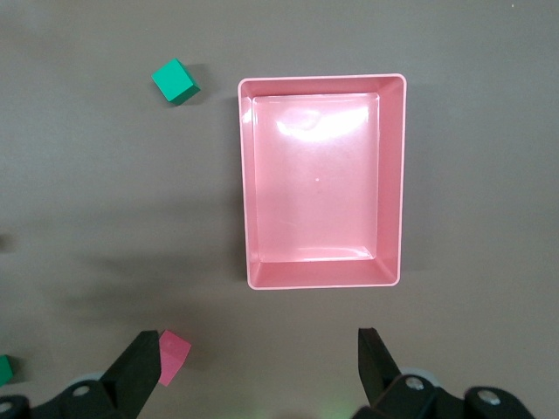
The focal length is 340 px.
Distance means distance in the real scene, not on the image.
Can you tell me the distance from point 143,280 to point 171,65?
392 millimetres

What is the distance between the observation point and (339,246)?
0.630 meters

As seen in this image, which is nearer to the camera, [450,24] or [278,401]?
[450,24]

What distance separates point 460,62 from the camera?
56.6 cm

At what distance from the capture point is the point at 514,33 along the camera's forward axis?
557 mm

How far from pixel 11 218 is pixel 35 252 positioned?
0.075 meters

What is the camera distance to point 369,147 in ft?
1.951

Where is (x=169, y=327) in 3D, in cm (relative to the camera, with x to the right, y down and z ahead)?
(-22.2, 23.1, 66.5)

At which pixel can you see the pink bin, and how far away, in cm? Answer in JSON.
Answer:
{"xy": [323, 78], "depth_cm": 49.2}

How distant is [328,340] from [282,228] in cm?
24.5

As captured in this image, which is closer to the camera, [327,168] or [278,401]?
[327,168]

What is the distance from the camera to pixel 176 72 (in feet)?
1.728

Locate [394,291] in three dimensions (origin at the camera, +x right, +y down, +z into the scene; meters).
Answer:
(0.216, 0.154, 0.645)

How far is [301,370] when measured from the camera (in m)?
0.680

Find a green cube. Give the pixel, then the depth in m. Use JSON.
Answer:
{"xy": [175, 81], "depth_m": 0.529}

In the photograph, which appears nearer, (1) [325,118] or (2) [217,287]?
(1) [325,118]

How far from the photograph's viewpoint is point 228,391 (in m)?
0.691

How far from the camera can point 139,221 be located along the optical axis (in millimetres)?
625

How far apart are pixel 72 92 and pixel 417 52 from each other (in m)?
0.595
